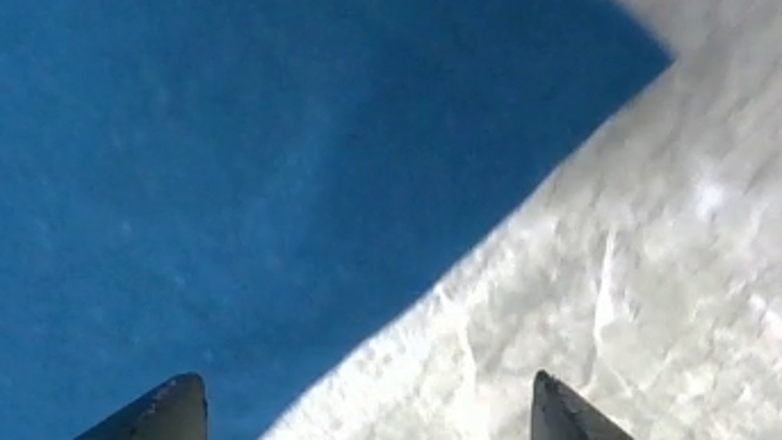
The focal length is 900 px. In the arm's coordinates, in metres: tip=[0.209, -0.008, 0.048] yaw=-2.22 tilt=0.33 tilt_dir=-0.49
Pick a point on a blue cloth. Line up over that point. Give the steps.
Blue cloth: pixel (87, 71)
Spot straight below the gripper: (383, 273)
Gap right in the image ≈ -0.054 m
Gap up in the image ≈ 0.043 m
Image right, in the arm's axes = (cos(yaw), sin(yaw)) = (cos(-2.22), sin(-2.22)) = (-0.605, -0.797)
Image up, in the arm's axes = (-sin(yaw), cos(yaw)) = (0.797, -0.605)
Move = gap right × image right + gap up × image up = -0.054 × (-0.605, -0.797) + 0.043 × (0.797, -0.605) = (0.067, 0.017) m
New position = tip + move = (0.209, -0.008) + (0.067, 0.017) = (0.276, 0.009) m
Length of the move = √(0.067² + 0.017²) = 0.069 m
Lined up before the move (within 0.02 m)? 0.069 ≥ 0.02, so no
